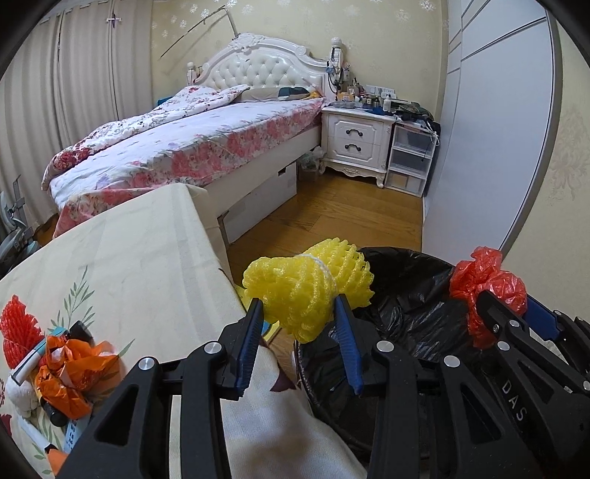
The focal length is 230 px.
distance the spot at (261, 241) to the tabletop near (146, 258) (centimetres): 98.3
